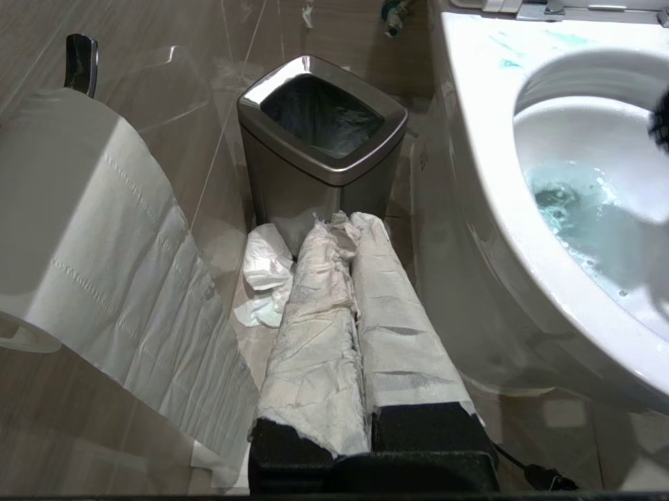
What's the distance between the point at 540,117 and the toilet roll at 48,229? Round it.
It's about 61 centimetres.
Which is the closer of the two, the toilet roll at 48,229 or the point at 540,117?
The toilet roll at 48,229.
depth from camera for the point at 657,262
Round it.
It's about 58 centimetres away.
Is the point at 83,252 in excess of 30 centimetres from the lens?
no
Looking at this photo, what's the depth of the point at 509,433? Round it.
About 72 centimetres.
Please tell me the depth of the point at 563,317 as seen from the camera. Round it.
About 39 centimetres.
